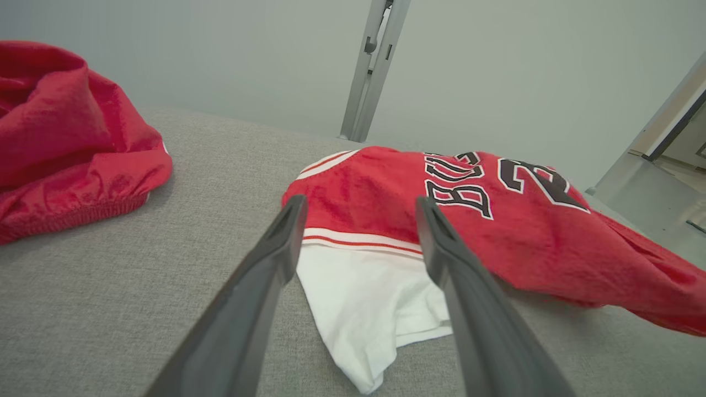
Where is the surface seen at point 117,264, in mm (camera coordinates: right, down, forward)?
(-167, 54, 183)

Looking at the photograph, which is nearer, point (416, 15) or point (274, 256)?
point (274, 256)

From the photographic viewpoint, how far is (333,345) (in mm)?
169

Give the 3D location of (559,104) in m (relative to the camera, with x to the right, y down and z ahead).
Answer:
(0.621, -0.256, 0.799)

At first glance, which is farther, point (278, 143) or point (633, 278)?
point (278, 143)

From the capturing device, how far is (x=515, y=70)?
0.725 m

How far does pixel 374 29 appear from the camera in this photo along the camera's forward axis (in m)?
0.638

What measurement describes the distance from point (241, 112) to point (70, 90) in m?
0.571

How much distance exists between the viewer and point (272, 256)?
0.248 ft

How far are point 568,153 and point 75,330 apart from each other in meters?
1.207

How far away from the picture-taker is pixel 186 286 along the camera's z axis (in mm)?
184

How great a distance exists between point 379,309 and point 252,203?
0.155 meters

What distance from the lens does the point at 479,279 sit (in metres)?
0.068

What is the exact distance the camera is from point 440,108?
30.09 inches

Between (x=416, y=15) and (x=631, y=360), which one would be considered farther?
(x=416, y=15)

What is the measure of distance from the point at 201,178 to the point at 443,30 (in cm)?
64.8

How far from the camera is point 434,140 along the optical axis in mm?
820

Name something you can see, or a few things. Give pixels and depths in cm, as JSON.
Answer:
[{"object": "jersey", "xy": [496, 220], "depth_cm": 23.2}]
